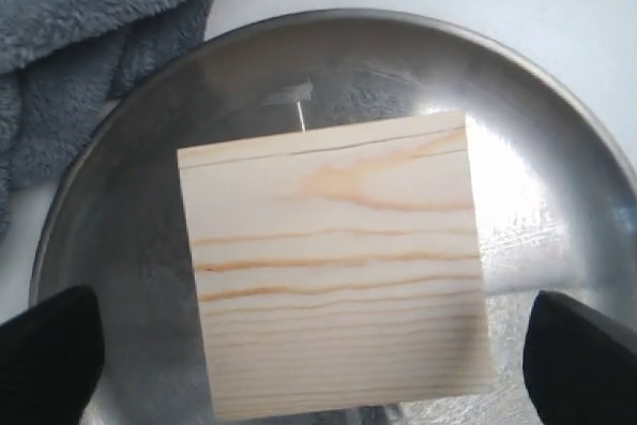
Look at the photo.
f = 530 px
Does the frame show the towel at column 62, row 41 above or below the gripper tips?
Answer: above
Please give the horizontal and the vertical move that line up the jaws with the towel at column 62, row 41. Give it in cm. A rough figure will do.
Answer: left 8 / up 6
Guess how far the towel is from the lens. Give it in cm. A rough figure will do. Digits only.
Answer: 16
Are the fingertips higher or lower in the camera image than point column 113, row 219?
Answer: lower
